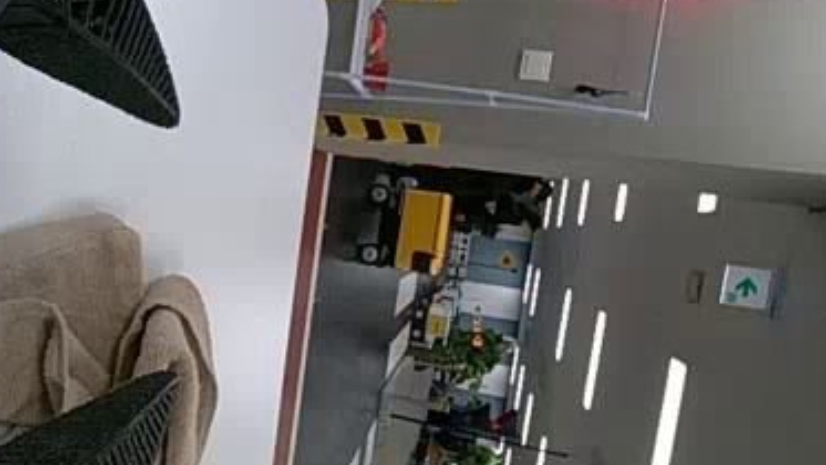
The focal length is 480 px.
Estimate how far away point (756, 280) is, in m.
2.657
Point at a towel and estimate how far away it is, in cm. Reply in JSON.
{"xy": [38, 368], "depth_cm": 30.8}
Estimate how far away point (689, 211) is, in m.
3.938
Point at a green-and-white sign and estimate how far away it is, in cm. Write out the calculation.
Pixel: (747, 282)
Endpoints: (744, 305), (748, 268)
Apparent size = sqrt((748 - 744)**2 + (305 - 268)**2) = 37 px
Physical size ~ 21.2 cm
Depth = focal length * physical size / apparent size = 480 * 21.2 / 37 = 275.0 cm
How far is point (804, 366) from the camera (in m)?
2.352
